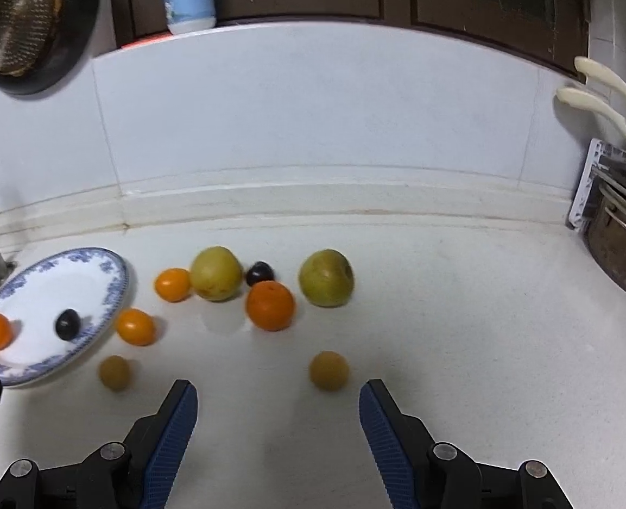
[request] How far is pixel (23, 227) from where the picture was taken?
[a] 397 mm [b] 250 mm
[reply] [a] 397 mm
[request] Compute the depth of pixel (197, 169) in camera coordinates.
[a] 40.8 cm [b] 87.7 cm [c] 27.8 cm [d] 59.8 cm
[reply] [a] 40.8 cm
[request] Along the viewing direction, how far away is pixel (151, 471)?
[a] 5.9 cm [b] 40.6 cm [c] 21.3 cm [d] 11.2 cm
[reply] [a] 5.9 cm
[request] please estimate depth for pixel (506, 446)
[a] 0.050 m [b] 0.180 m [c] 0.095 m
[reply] [b] 0.180 m
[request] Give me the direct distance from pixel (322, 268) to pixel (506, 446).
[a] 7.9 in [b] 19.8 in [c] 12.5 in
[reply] [a] 7.9 in
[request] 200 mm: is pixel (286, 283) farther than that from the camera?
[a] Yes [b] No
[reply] [a] Yes
